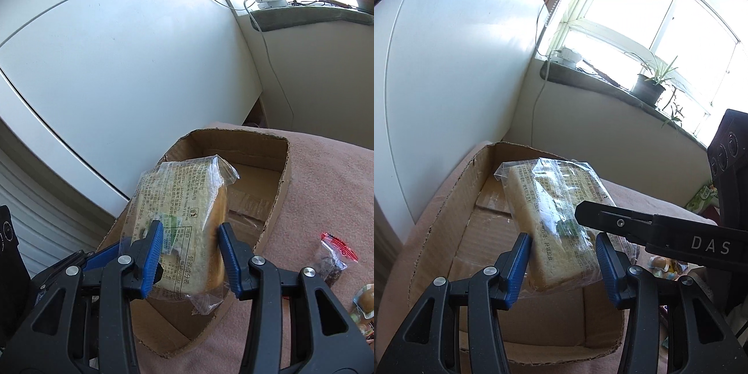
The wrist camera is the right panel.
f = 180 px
Relative to point (556,241), how far back does point (515,140) sit? Roughly is fine. Reply in plain English.
by 0.62 m
Compute the depth difference, the potted plant at (650,86) minus the open cardboard box at (464,230). Roughly is fine. Reply in plain English.
It's 0.41 m deeper.
How much distance separates the camera from point (538,173)? Roughly is fine. Reply in plain English.
Maybe 0.14 m.
camera to point (451,80) distance pls
Roughly is fine. Reply in plain English.
The camera is 0.17 m from point (451,80).
